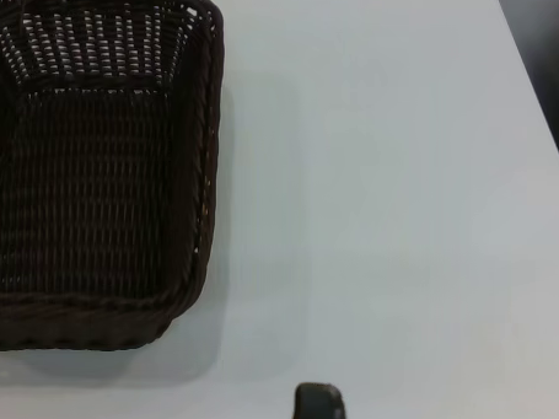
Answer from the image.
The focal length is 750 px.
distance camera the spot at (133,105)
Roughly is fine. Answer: About 65 centimeters from the camera.
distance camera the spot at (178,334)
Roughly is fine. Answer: About 52 centimeters from the camera.
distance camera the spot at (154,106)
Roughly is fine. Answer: About 65 centimeters from the camera.
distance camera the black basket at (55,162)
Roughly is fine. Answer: About 60 centimeters from the camera.
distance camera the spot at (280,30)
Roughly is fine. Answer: About 72 centimeters from the camera.
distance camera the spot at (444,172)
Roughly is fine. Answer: About 62 centimeters from the camera.
